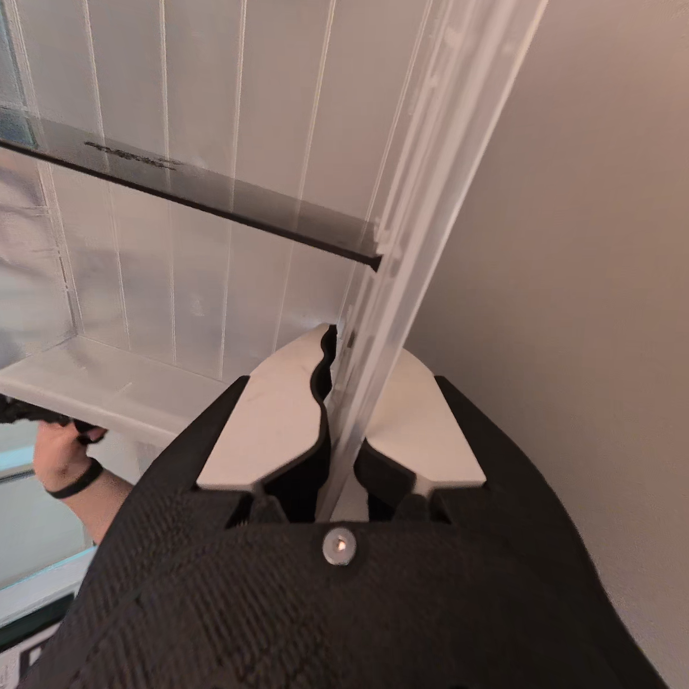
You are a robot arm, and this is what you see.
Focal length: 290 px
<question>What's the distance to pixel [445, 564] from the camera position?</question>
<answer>That's 4.8 cm.</answer>
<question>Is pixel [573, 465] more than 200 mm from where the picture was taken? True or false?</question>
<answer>false</answer>
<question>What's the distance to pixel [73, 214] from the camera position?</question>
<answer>Around 17.9 cm.</answer>
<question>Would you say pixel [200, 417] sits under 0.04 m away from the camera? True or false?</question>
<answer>false</answer>
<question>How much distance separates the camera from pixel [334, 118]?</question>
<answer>Depth: 14.0 cm.</answer>
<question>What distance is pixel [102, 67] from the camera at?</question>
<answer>Looks like 14.5 cm.</answer>
